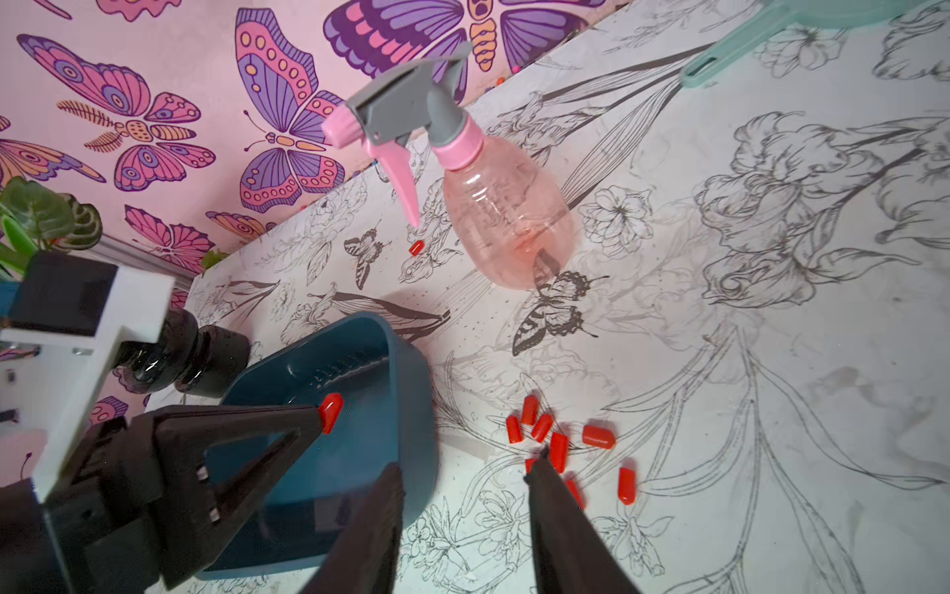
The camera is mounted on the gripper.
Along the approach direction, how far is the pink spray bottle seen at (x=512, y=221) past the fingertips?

The pink spray bottle seen at (x=512, y=221): 15.8 cm.

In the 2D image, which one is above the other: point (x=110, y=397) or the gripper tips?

In the 2D image, point (x=110, y=397) is above the gripper tips.

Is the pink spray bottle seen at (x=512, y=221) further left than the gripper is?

no

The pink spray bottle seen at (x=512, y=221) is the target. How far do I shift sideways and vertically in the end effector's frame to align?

It's 2.9 cm to the right and 2.7 cm up in the gripper's frame.

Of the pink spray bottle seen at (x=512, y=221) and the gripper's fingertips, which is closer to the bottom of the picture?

The gripper's fingertips are nearer the bottom of the picture than the pink spray bottle seen at (x=512, y=221).

